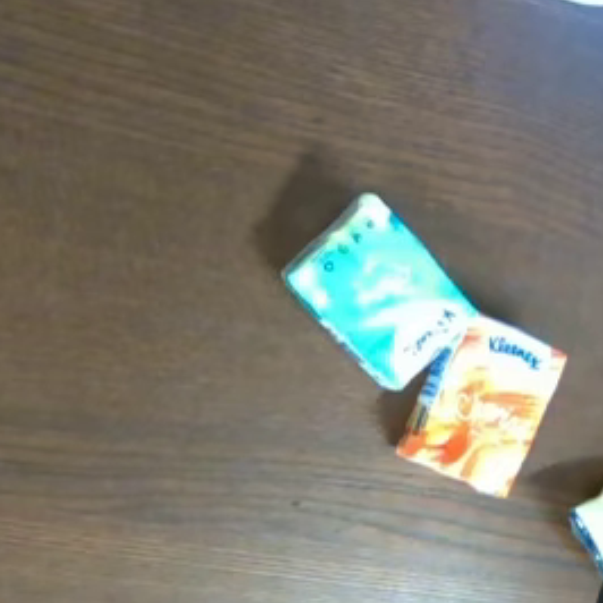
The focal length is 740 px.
Measured side to side, is the orange packet larger than 4.7 cm?
=> Yes.
Could you estimate how far the orange packet is from the camera? Report lengths in cm. Digits only.
=> 34.3
